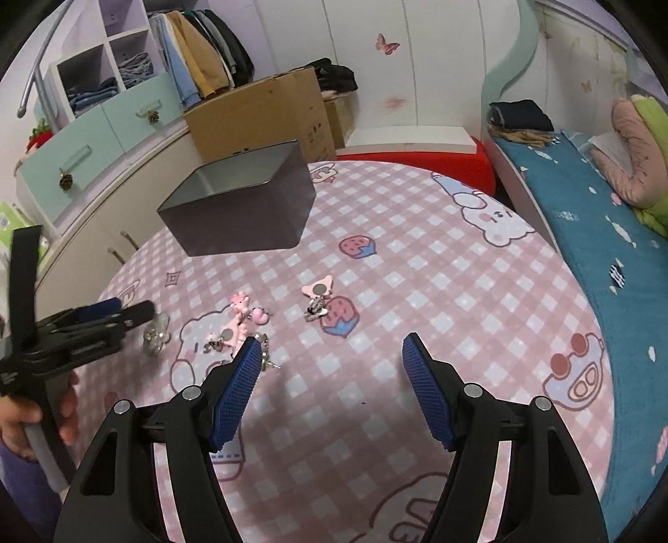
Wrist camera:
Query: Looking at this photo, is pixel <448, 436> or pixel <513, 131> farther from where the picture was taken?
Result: Pixel <513, 131>, I'd say.
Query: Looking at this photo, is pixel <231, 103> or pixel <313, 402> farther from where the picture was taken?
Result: Pixel <231, 103>, I'd say.
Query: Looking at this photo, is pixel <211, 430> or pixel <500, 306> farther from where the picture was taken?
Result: Pixel <500, 306>, I'd say.
